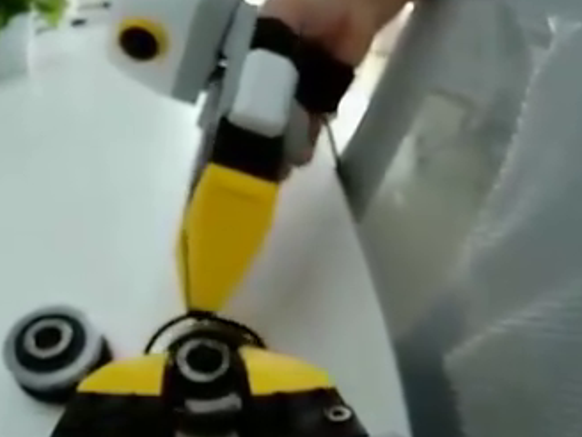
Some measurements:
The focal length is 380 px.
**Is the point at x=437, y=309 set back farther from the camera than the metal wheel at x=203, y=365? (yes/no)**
Yes

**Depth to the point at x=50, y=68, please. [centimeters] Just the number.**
62.3

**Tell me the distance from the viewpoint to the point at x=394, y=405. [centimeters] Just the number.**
13.8

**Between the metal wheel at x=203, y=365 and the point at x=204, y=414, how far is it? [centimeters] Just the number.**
1.8

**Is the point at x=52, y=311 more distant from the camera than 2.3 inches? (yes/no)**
Yes

